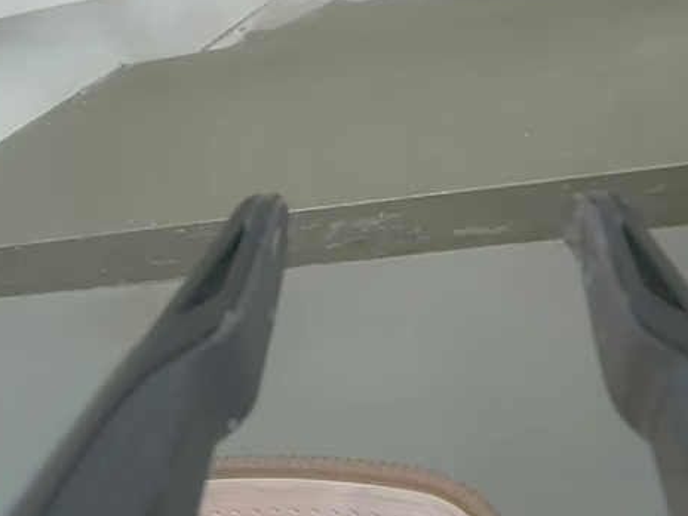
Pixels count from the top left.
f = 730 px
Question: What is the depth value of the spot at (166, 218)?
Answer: 64.9 centimeters

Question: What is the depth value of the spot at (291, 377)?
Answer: 60.2 centimeters

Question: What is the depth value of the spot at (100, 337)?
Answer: 69.7 centimeters

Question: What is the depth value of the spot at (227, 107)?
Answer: 72.1 centimeters

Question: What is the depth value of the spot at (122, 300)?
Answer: 71.5 centimeters

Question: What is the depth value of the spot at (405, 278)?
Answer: 62.0 centimeters

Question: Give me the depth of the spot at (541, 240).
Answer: 59.5 centimeters

